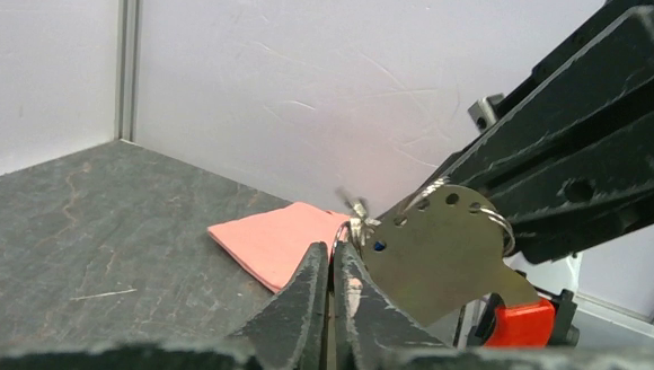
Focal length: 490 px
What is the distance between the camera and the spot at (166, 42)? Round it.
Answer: about 91 cm
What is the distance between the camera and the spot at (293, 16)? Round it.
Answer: about 81 cm
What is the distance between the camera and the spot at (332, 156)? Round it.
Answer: about 86 cm
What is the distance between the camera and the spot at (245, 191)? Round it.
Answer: about 87 cm
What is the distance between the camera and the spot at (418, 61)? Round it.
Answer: about 76 cm
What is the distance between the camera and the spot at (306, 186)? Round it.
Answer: about 90 cm
